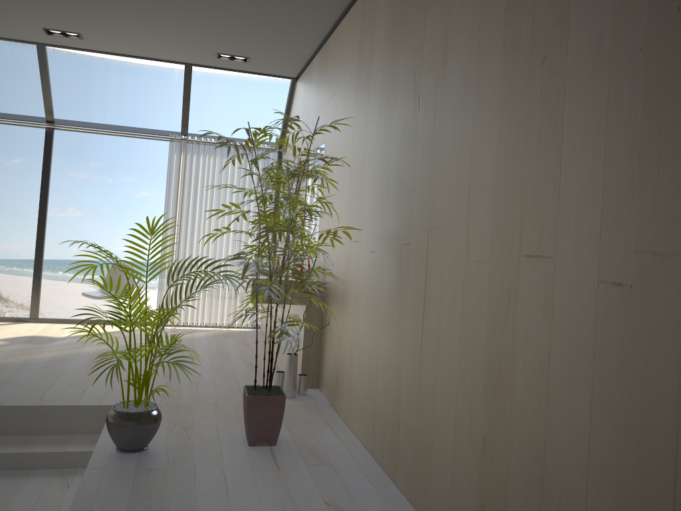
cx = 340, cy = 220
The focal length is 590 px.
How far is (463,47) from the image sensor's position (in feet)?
7.64

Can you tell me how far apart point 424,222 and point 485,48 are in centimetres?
79

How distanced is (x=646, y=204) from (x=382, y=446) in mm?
1980

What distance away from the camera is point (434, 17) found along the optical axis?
264cm

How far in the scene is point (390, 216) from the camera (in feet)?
9.92

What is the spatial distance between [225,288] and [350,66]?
336 cm

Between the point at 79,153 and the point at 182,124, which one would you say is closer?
the point at 182,124

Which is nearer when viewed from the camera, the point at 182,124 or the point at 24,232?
the point at 182,124

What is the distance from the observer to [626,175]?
1.40 m

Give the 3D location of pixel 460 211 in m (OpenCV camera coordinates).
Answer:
(0.46, -0.03, 2.24)

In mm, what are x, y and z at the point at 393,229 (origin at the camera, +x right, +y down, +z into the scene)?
(266, 49, 2961)

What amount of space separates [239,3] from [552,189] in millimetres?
3294

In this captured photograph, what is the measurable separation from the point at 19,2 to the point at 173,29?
116cm

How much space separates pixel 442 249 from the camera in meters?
2.37

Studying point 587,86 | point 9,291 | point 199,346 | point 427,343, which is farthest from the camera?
point 9,291

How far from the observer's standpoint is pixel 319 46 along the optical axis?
511 centimetres

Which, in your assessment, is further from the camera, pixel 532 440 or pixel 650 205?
pixel 532 440

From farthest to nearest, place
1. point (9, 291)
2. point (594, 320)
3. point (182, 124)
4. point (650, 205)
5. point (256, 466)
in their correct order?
point (9, 291) > point (182, 124) > point (256, 466) > point (594, 320) > point (650, 205)

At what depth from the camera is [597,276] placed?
4.83ft

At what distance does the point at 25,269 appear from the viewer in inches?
595

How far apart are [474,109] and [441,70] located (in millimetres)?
401

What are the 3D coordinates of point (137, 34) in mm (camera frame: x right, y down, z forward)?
(-1782, -1624, 5164)

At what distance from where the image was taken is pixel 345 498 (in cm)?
249
